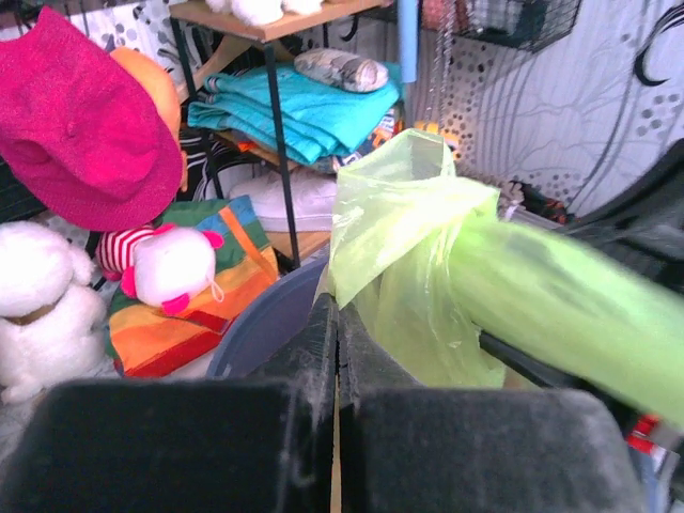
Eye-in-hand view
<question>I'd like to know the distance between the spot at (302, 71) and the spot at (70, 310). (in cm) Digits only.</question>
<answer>46.0</answer>
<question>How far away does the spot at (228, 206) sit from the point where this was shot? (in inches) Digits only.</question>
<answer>27.2</answer>
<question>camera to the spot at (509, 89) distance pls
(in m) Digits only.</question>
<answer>0.778</answer>
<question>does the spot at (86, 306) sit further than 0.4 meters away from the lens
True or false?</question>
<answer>true</answer>
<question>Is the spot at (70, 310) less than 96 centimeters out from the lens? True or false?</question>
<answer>true</answer>
